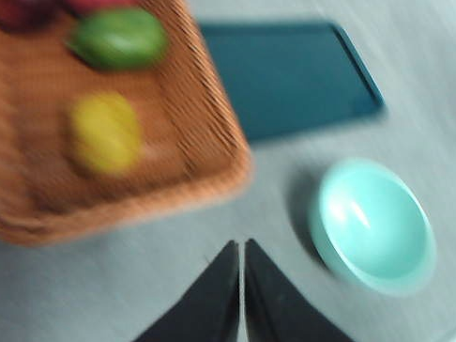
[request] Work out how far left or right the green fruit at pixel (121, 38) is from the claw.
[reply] Left: 105 millimetres
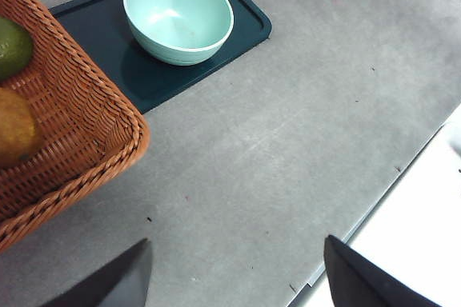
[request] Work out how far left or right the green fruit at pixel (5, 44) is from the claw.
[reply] Left: 211 millimetres
